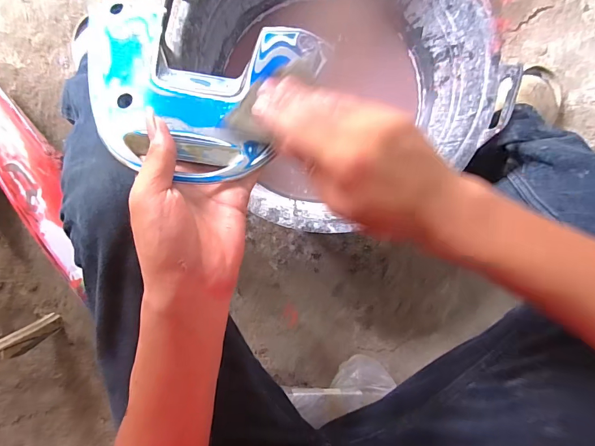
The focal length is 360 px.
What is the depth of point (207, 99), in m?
0.274
